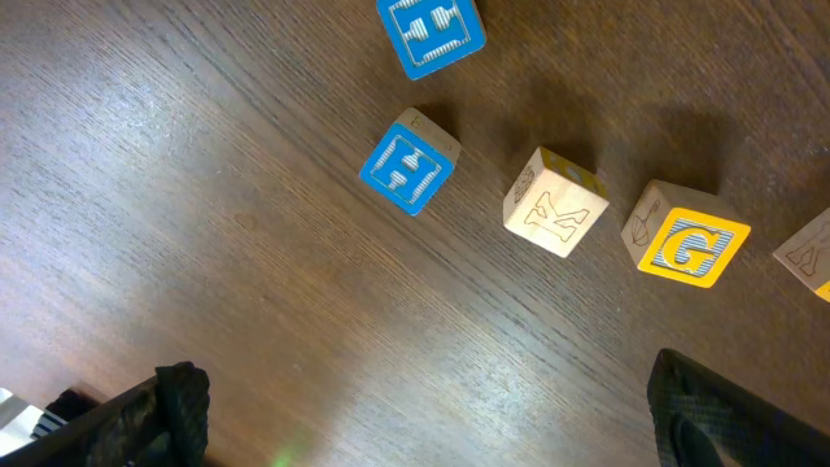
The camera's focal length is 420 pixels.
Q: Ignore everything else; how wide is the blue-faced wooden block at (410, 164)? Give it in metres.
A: 0.029 m
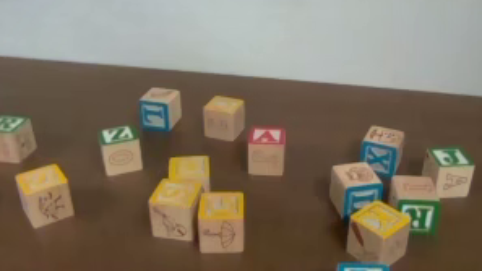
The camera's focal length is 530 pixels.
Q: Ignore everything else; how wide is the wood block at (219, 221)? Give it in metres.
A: 0.030 m
